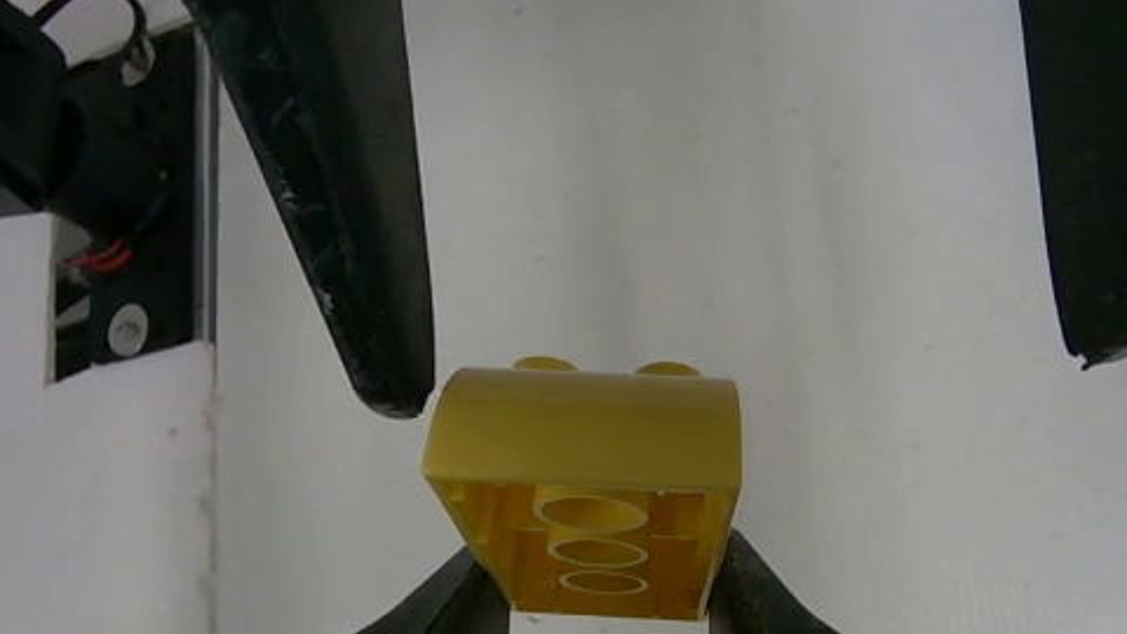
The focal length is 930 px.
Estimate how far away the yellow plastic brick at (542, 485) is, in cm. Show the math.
Physical size ≈ 3.1 cm
Endpoints: (430, 481), (737, 493)
Apparent size = sqrt((737 - 430)^2 + (493 - 481)^2) = 307 px
Distance = focal length * physical size / apparent size = 930 * 3.1 / 307 = 9.4 cm
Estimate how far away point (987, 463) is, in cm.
34.6
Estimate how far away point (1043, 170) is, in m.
0.106
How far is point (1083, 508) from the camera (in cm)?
33.1
